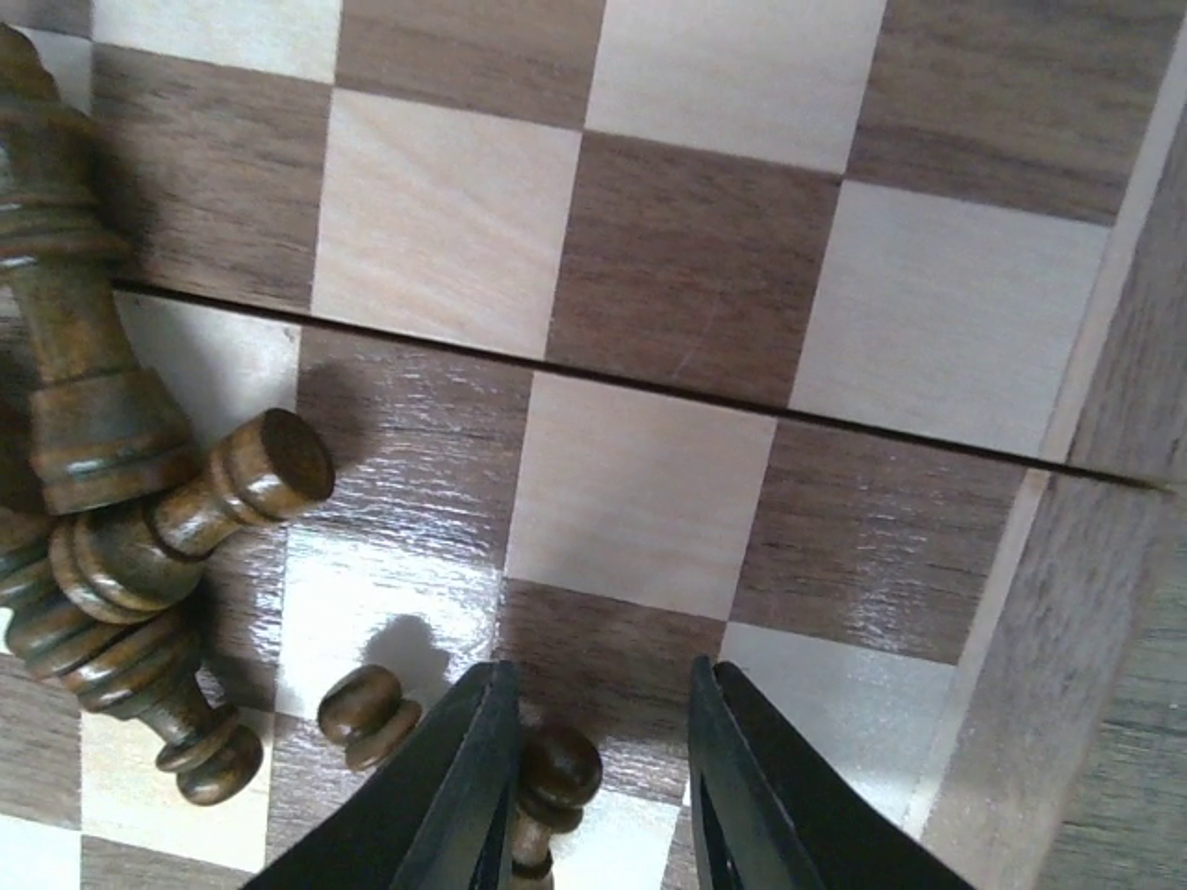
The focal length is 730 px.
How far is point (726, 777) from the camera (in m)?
0.075
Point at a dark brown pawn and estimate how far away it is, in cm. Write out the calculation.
Pixel: (130, 560)
Opposite edges: (65, 591), (324, 452)
Apparent size = √((324 - 65)² + (591 - 452)²) = 294 px
Real size ≈ 3.4 cm
Depth = focal length × real size / apparent size = 730 × 3.4 / 294 = 8.4 cm
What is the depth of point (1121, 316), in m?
0.083
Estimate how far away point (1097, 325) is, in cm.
8.4
